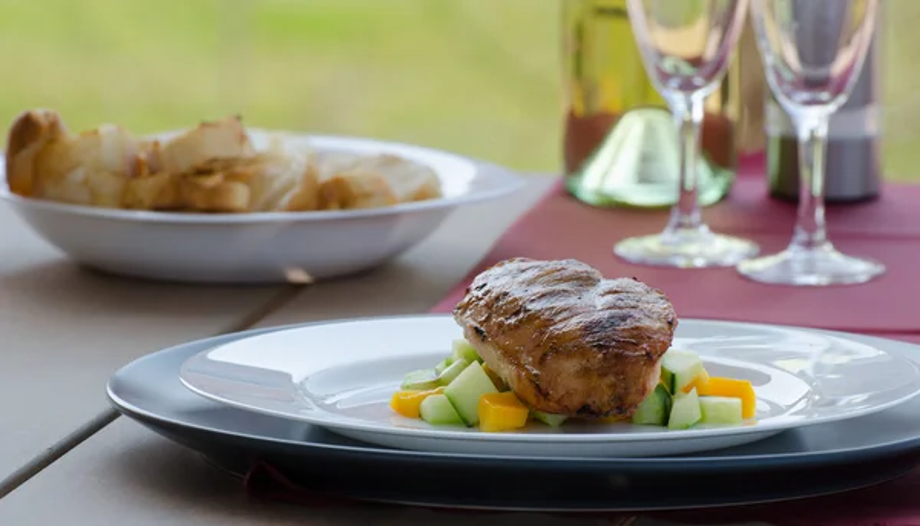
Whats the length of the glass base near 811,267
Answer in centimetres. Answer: 6.9
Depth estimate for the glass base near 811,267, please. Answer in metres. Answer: 1.183
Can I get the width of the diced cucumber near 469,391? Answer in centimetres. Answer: 1.6
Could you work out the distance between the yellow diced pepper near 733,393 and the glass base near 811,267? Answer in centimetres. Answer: 39.1
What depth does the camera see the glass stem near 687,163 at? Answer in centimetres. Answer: 127.9
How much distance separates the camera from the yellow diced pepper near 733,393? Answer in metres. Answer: 0.803
